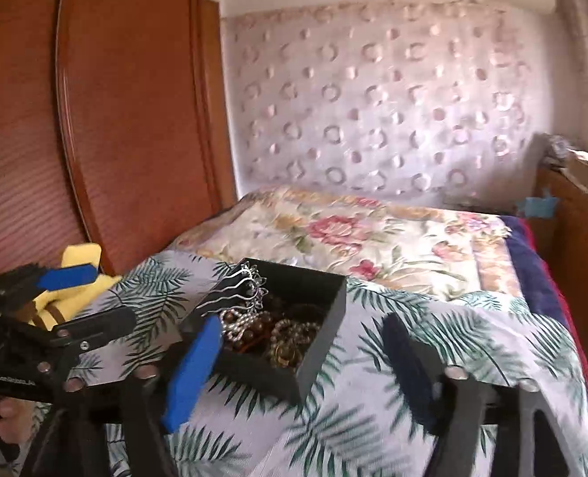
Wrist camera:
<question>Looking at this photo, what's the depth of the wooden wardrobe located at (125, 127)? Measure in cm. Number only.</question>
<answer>82.9</answer>
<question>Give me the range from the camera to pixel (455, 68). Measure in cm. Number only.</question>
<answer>134.8</answer>
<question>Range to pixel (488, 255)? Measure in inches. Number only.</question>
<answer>33.5</answer>
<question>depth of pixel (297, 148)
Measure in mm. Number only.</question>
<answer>2092</answer>
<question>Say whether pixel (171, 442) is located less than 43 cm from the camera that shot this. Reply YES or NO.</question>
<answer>YES</answer>
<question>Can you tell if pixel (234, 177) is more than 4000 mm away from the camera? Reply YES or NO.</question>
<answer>NO</answer>
